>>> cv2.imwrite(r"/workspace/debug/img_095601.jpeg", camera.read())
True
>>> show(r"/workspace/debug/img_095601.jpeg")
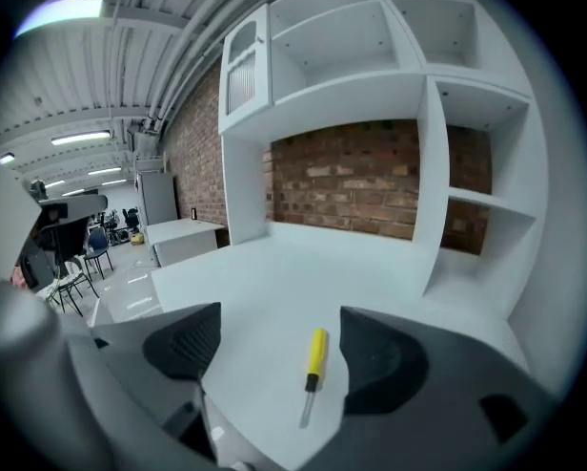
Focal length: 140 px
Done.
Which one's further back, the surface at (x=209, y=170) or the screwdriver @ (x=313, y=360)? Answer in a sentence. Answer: The surface at (x=209, y=170) is further.
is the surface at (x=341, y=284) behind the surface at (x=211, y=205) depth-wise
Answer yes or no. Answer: No.
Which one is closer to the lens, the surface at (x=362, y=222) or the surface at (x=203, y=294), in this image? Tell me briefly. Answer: Should be the surface at (x=203, y=294).
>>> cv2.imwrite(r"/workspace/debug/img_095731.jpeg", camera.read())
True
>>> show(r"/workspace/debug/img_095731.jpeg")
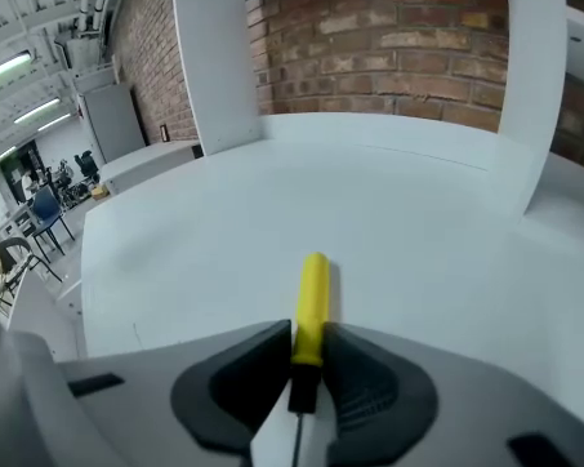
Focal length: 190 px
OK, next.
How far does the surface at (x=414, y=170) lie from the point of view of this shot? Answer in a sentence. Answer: The camera is 30.9cm from the surface at (x=414, y=170).
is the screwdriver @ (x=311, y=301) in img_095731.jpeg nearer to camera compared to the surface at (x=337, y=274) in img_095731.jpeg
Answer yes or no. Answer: Yes.
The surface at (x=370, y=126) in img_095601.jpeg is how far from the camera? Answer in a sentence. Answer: I'd say 46.4cm.
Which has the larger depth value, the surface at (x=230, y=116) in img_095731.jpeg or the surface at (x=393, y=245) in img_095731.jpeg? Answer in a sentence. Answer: The surface at (x=230, y=116) in img_095731.jpeg sits farther back.
